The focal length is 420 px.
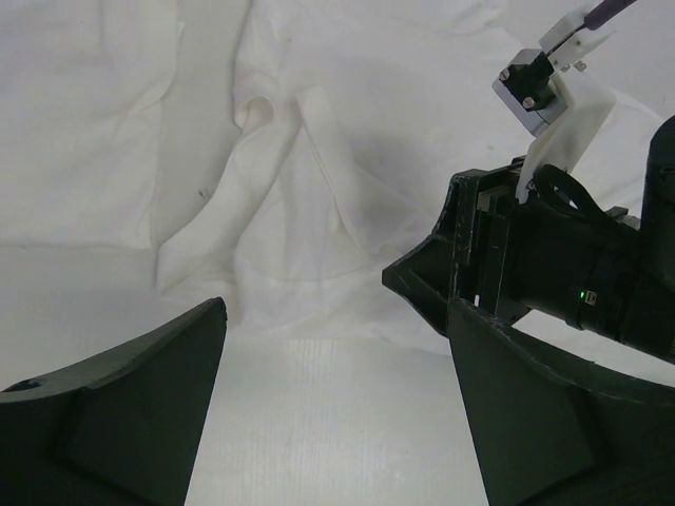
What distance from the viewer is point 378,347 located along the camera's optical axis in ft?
1.173

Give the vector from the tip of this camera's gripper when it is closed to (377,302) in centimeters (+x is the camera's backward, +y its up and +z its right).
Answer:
(-20.2, -1.9, 3.4)

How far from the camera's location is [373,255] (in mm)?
356

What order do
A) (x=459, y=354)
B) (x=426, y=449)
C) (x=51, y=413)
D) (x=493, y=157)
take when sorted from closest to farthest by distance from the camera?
1. (x=51, y=413)
2. (x=459, y=354)
3. (x=426, y=449)
4. (x=493, y=157)

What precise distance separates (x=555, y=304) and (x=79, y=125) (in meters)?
0.332

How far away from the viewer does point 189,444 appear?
115 mm

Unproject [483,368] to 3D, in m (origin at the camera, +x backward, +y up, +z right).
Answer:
(-0.114, -0.030, 0.040)

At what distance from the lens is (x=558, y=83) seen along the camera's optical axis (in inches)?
7.33

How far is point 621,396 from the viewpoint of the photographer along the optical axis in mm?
63

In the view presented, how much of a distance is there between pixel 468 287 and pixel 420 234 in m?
0.151

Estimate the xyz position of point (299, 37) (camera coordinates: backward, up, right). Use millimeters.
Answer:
(-368, 199, -36)

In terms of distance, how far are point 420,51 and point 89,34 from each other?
0.285 meters

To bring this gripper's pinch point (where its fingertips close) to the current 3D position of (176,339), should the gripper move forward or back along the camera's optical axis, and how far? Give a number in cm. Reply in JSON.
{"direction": "back", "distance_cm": 4.4}

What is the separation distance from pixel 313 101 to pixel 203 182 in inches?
4.35

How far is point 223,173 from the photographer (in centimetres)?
34.0

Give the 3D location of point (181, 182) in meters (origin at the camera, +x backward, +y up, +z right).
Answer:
(-0.330, 0.061, -0.126)

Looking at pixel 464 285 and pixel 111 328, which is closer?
pixel 464 285

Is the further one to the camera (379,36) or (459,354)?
(379,36)

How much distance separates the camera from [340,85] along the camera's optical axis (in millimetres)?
375

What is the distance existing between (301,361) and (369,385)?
0.063 m

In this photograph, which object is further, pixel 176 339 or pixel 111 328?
pixel 111 328

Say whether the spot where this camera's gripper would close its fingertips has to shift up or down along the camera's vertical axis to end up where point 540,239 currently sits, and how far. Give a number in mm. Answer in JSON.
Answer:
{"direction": "up", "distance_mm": 27}

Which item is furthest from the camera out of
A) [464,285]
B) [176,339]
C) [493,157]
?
[493,157]

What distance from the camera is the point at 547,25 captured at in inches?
17.89

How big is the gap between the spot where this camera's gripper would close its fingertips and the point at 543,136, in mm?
130

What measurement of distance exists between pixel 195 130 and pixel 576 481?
34.3 cm

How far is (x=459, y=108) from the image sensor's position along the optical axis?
40.9cm
